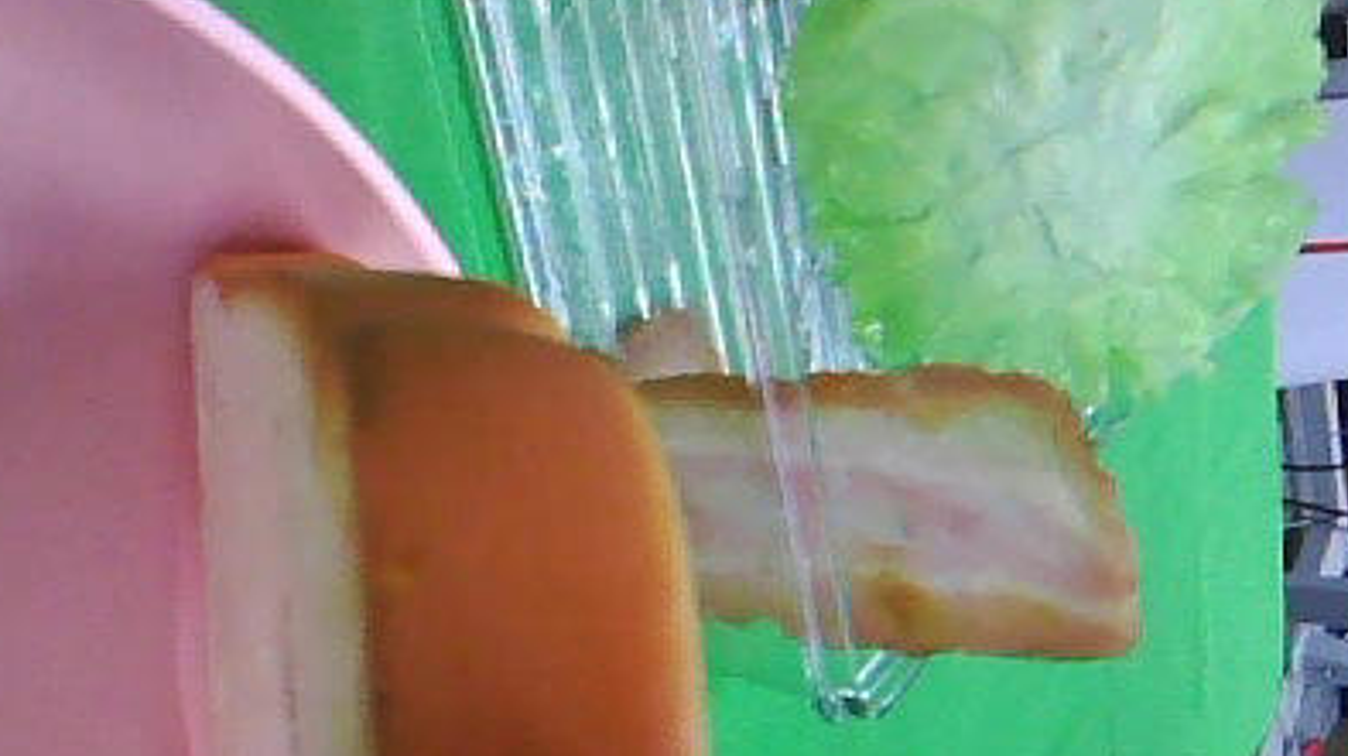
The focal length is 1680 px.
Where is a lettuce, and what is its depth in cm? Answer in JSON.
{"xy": [1058, 70], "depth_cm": 31.7}
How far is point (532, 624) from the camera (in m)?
0.085
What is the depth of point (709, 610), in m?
0.275
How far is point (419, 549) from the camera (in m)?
0.085
